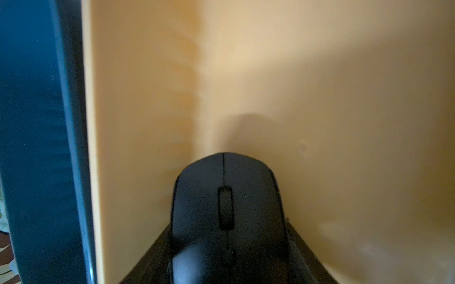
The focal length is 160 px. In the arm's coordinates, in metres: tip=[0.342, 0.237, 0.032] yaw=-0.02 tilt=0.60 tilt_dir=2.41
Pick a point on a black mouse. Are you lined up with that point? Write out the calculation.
Black mouse: pixel (226, 197)
Going straight down, the gripper lands at: (227, 232)
Gap right in the picture ≈ 0.007 m
Gap up in the picture ≈ 0.028 m
Picture right, in the arm's axes = (cos(yaw), sin(yaw)) = (cos(-0.02), sin(-0.02)) = (1.000, -0.020)
Picture up, in the arm's axes = (-sin(yaw), cos(yaw)) = (0.020, 1.000)
Move = gap right × picture right + gap up × picture up = 0.007 × (1.000, -0.020) + 0.028 × (0.020, 1.000) = (0.008, 0.028) m
Goal = tip + move = (0.342, 0.237) + (0.008, 0.028) = (0.350, 0.265) m
Distance to move = √(0.008² + 0.028²) = 0.029 m
Lined up (within 0.02 m)? 0.029 ≥ 0.02, so no
